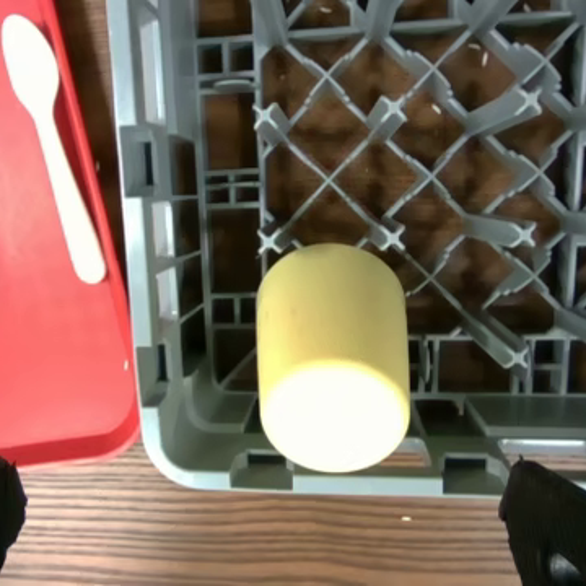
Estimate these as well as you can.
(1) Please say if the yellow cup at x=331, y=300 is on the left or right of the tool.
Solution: right
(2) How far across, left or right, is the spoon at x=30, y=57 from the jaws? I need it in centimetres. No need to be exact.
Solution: 14 to the left
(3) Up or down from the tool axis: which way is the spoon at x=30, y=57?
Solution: up
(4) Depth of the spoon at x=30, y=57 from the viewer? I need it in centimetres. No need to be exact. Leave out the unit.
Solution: 31
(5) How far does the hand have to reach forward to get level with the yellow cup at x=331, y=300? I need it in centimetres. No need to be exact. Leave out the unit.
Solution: 11
